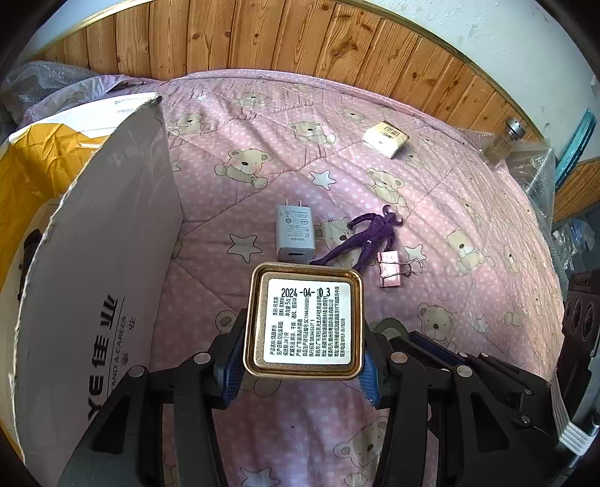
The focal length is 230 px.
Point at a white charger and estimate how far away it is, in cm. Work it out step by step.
Pixel: (294, 234)
Opposite edges: (276, 232), (314, 232)
Apparent size = 314 - 276 = 38 px
True size ≈ 3.1 cm
Depth = focal length × true size / apparent size = 230 × 3.1 / 38 = 18.8 cm
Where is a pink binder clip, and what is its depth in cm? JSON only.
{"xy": [390, 268], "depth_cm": 19.8}
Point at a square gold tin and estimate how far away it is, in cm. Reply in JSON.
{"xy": [306, 322], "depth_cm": 8.6}
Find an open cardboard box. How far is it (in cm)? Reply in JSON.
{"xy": [105, 262], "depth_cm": 7.4}
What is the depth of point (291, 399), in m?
0.140
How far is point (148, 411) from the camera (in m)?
0.050
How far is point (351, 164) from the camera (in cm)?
27.4
